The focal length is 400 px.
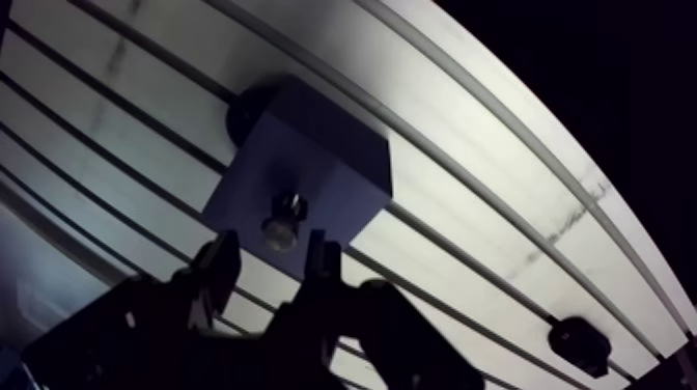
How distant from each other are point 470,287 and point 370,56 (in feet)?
0.660

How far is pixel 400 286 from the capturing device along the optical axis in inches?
12.71

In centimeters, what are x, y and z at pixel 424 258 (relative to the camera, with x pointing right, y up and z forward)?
(6.2, -4.1, 30.1)

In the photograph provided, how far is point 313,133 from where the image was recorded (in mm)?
188

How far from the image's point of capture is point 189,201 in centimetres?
29.0

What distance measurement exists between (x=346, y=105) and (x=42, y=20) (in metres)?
0.246

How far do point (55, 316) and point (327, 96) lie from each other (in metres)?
0.427

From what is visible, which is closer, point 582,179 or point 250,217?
point 250,217

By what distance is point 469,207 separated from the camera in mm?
274

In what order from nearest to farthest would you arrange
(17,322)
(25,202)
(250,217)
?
(250,217) → (25,202) → (17,322)

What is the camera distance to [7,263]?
343 mm

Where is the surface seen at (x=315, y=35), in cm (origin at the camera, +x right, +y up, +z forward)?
(-1.7, 10.0, 22.0)

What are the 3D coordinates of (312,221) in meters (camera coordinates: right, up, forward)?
(-0.016, -0.008, 0.205)

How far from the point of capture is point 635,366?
0.377 m

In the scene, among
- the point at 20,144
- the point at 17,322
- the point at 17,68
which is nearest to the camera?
the point at 17,68

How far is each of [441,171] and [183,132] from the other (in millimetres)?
180

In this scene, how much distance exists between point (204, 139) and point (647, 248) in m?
0.381

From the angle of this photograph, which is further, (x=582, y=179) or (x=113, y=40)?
(x=582, y=179)

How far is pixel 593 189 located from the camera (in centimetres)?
25.7

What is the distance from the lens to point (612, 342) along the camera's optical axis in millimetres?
351

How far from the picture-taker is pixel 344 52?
22.4cm

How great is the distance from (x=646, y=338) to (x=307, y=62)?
0.477 meters

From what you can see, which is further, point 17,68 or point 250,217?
point 17,68
